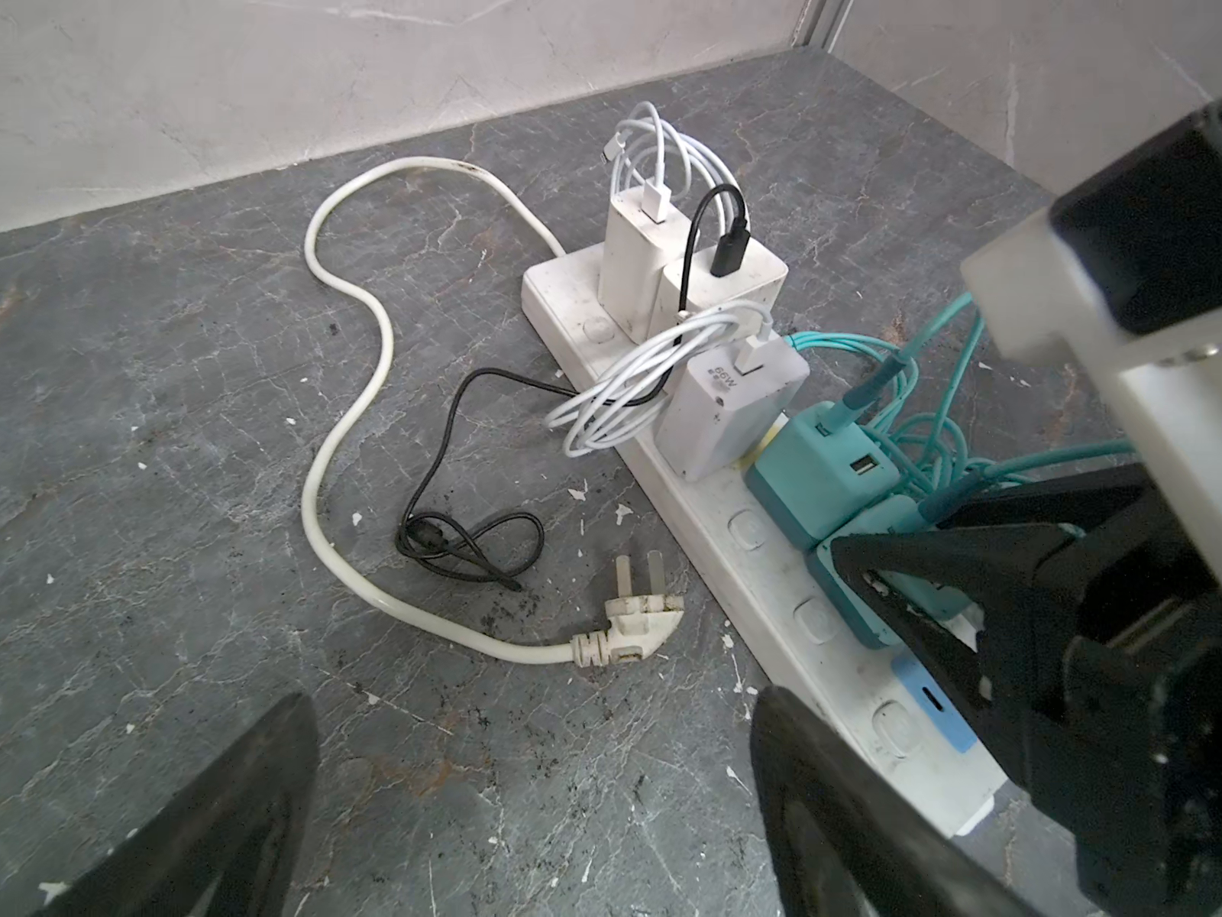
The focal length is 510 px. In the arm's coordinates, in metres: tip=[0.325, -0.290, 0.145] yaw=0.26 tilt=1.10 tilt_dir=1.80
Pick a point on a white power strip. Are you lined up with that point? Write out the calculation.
White power strip: pixel (701, 507)
Going straight down, the gripper lands at: (520, 787)
Gap right in the image ≈ 0.081 m
Gap up in the image ≈ 0.099 m
Image right, in the arm's axes = (cos(yaw), sin(yaw)) = (cos(0.26), sin(0.26)) = (0.966, 0.257)
Image up, in the arm's axes = (-sin(yaw), cos(yaw)) = (-0.257, 0.966)
Move = gap right × image right + gap up × image up = 0.081 × (0.966, 0.257) + 0.099 × (-0.257, 0.966) = (0.053, 0.116) m
Target = tip + move = (0.325, -0.290) + (0.053, 0.116) = (0.378, -0.174) m
Distance to move = √(0.053² + 0.116²) = 0.128 m
Lined up (within 0.02 m)? 0.128 ≥ 0.02, so no
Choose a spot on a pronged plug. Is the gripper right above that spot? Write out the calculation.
Pronged plug: pixel (866, 628)
Going straight down, the gripper lands at: (520, 787)
Gap right in the image ≈ 0.131 m
Gap up in the image ≈ 0.045 m
Image right, in the arm's axes = (cos(yaw), sin(yaw)) = (cos(0.26), sin(0.26)) = (0.966, 0.257)
Image up, in the arm's axes = (-sin(yaw), cos(yaw)) = (-0.257, 0.966)
Move = gap right × image right + gap up × image up = 0.131 × (0.966, 0.257) + 0.045 × (-0.257, 0.966) = (0.115, 0.077) m
Target = tip + move = (0.325, -0.290) + (0.115, 0.077) = (0.440, -0.213) m
Distance to move = √(0.115² + 0.077²) = 0.138 m
Lined up (within 0.02 m)? 0.138 ≥ 0.02, so no
